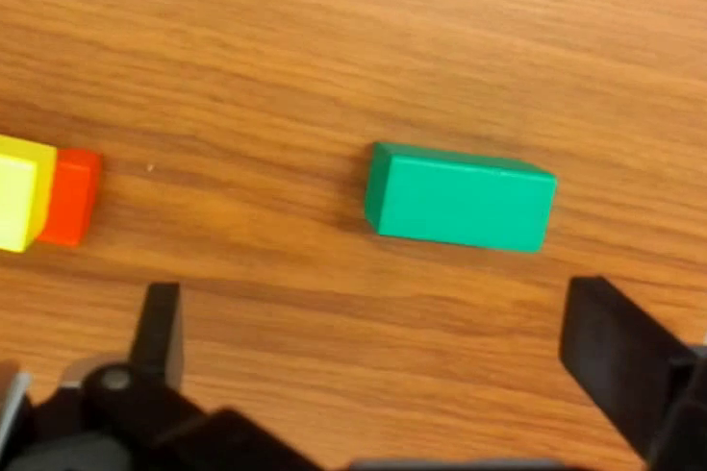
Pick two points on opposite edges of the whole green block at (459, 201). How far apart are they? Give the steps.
Real size ≈ 3.4 cm
Endpoints: (453, 244), (466, 153)
Size in pixels = √((466 − 453)² + (244 − 153)²) = 92 px
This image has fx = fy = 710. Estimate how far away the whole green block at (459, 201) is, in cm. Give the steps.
Depth = focal length × real size / size in pixels = 710 × 3.4 / 92 = 26.2 cm
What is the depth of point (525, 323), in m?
0.304
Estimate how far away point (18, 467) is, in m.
0.106
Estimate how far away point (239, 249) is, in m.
0.290
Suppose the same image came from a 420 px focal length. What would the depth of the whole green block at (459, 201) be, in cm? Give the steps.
Depth = focal length × real size / size in pixels = 420 × 3.4 / 92 = 15.5 cm
